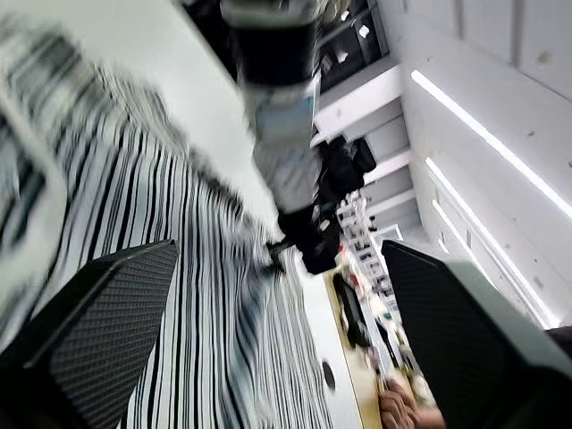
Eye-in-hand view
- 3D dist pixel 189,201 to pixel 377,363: 78.4cm
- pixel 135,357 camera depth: 7.4cm
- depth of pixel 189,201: 28.1cm
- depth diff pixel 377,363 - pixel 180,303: 61.0cm
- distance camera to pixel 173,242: 9.8cm
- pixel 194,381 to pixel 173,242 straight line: 13.9cm
